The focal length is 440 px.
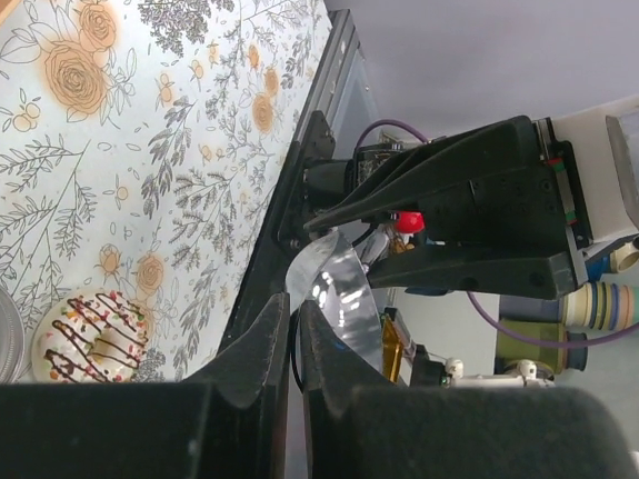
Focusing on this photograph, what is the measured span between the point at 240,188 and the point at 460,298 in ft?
6.594

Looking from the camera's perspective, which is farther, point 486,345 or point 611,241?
point 486,345

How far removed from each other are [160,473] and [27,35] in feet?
0.937

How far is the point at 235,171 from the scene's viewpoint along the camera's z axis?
1.380ft

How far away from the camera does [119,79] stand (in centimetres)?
29.4

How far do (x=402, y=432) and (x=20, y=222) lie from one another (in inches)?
10.52

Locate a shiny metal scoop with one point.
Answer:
(348,302)

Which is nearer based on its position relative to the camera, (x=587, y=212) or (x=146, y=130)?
(x=587, y=212)

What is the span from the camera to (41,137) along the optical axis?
245mm

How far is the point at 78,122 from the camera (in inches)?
10.48

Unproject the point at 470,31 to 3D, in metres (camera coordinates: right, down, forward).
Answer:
(0.219, -0.301, 0.647)

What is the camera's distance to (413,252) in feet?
0.839

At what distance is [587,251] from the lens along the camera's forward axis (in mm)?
211

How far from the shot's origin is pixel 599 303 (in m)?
2.218

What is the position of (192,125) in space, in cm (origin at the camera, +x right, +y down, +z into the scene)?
(-10.7, -9.6, 36.4)

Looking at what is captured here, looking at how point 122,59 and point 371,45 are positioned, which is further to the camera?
point 371,45

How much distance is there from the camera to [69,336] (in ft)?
0.769

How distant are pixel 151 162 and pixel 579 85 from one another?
65.9cm
